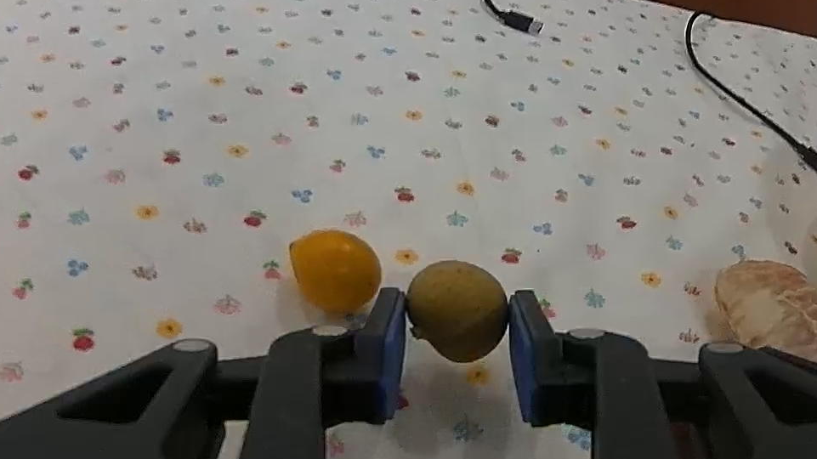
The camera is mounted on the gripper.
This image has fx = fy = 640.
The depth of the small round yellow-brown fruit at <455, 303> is 13.7 cm.
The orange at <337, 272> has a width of 2.4 cm.
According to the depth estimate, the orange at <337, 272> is 16.7 cm from the camera.
